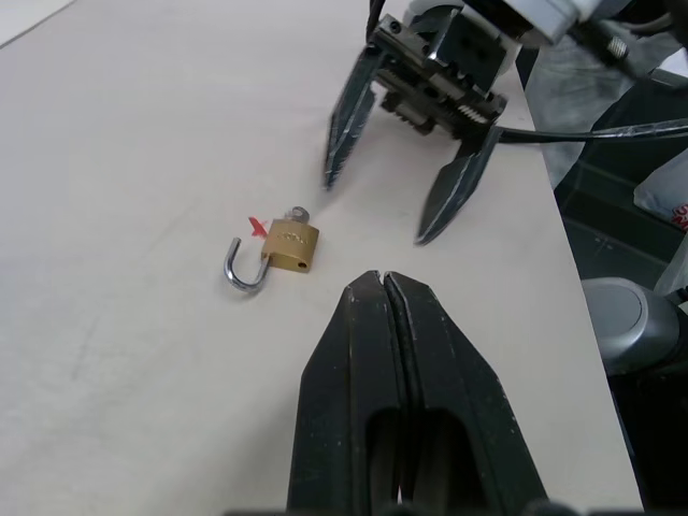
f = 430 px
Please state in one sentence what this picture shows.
The picture shows an open brass padlock lying on a white surface near two dark robotic grippers.
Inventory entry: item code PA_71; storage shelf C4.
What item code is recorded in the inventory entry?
The recorded item code is PA_71.
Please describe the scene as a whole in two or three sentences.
A pale work surface holds an open padlock with a small red piece beside it. One dark gripper extends from the bottom of the view with its fingers together, while another gripper with its fingers spread apart is near the top. To the right, beyond the edge of the surface, there are dark containers, plastic bags and a rounded grey device.
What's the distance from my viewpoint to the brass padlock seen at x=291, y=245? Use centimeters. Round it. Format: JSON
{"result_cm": 20}
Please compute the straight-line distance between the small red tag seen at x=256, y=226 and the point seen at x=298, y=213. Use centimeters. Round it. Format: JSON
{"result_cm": 2}
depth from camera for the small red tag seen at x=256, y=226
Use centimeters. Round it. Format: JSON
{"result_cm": 21}
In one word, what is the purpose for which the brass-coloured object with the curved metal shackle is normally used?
Locking
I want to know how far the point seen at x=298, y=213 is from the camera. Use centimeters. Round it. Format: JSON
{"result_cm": 22}
